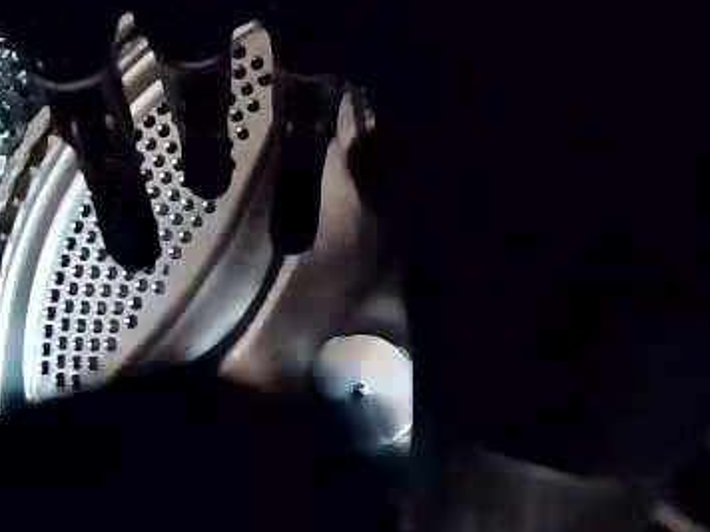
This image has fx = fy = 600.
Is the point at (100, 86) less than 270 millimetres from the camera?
Yes.
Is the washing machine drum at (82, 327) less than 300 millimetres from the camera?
No.
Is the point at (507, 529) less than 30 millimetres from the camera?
No.
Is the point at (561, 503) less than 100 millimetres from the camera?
Yes.
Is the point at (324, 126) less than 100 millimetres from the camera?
No.
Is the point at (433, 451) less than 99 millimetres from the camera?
Yes.
